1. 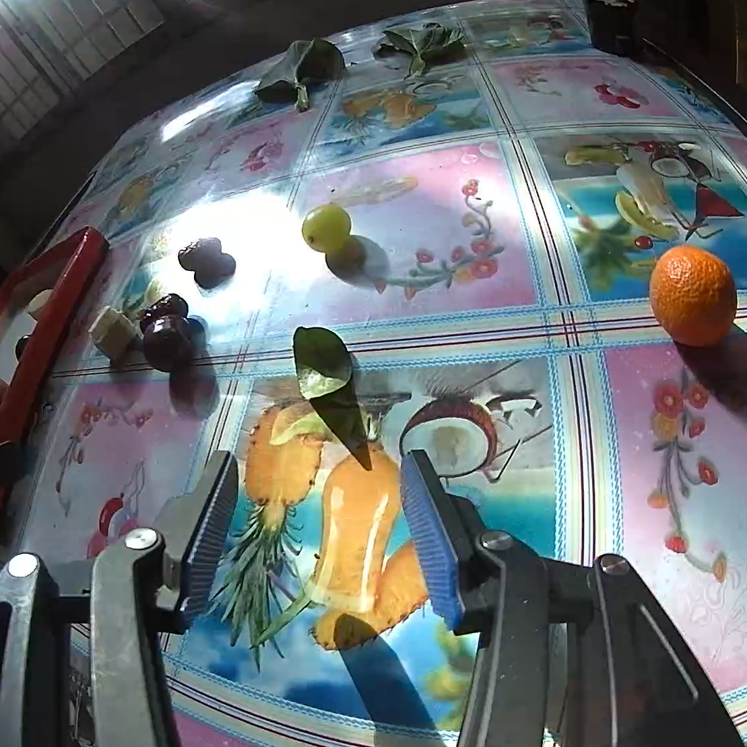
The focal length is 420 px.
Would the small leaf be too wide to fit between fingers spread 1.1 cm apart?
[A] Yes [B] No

[A] Yes

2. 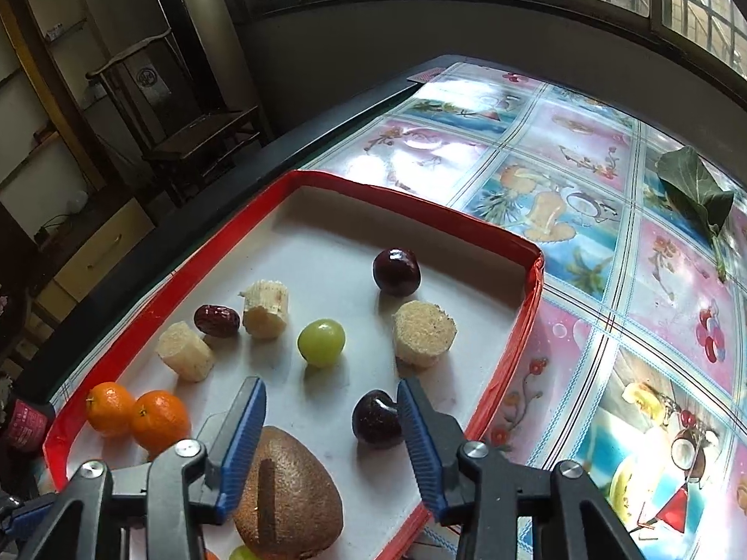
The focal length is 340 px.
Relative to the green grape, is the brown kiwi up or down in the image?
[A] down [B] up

[A] down

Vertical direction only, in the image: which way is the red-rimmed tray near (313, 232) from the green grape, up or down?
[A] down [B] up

[B] up

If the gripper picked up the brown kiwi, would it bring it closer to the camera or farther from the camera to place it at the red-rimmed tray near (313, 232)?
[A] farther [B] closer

[A] farther

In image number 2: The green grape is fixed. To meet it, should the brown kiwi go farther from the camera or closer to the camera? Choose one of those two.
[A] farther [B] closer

[A] farther

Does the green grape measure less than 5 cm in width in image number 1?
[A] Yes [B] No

[A] Yes

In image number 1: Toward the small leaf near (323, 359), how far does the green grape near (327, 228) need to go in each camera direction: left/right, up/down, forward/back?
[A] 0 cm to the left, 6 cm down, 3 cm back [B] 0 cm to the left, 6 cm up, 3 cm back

[A] 0 cm to the left, 6 cm down, 3 cm back

